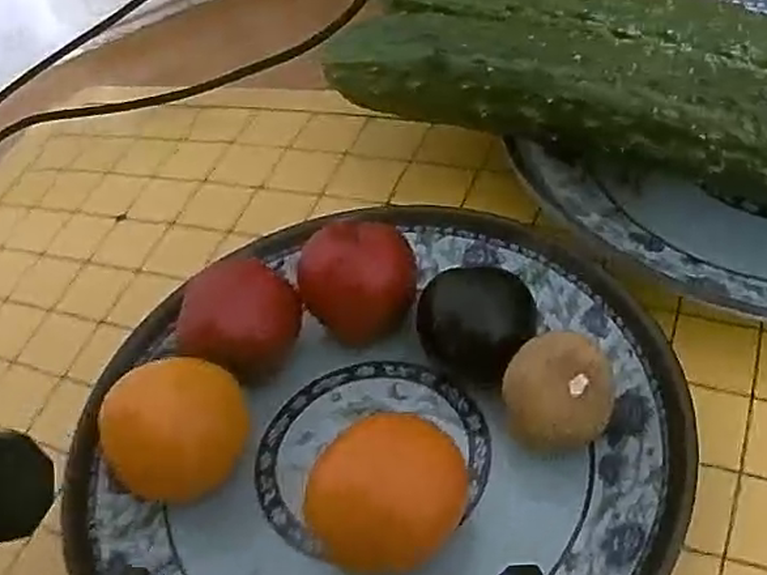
Which way across the photo must the brown kiwi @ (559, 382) be dragged so that it reaches the orange @ (384, 494)? Answer right or left. Answer: left
Quick check: is the brown kiwi too wide for fingers that open to 1 centimetre? Answer: yes
Does the orange @ (384, 494) measure less than 8 centimetres in width? Answer: yes
